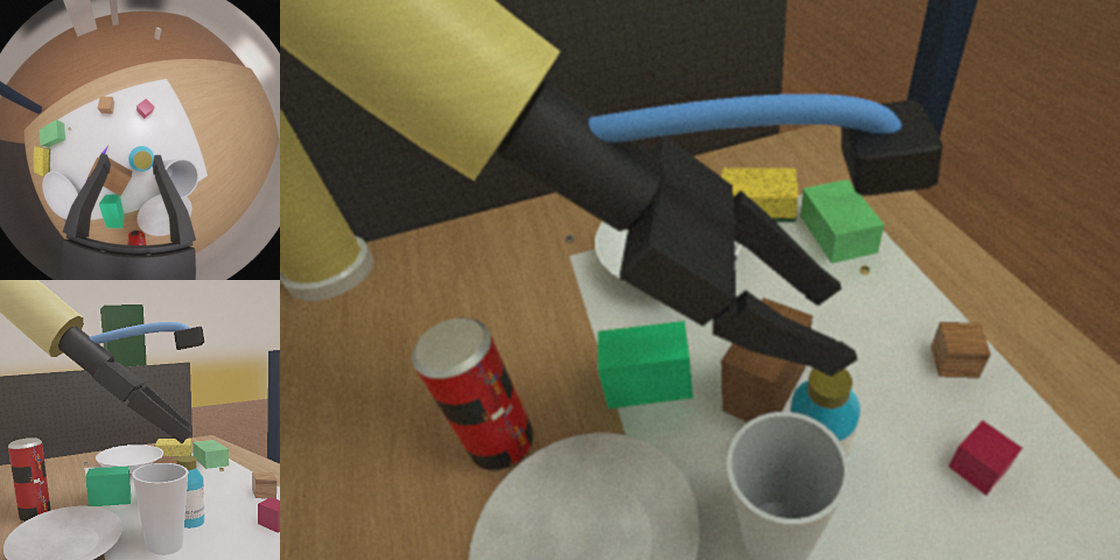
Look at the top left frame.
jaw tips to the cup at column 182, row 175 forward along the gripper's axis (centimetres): 2.6
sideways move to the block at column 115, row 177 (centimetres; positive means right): -3.5
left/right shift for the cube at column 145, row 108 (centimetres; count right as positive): 2.5
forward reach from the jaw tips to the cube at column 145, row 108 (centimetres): 15.6
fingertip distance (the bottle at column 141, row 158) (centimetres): 3.8
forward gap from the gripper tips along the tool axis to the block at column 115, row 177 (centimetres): 1.4
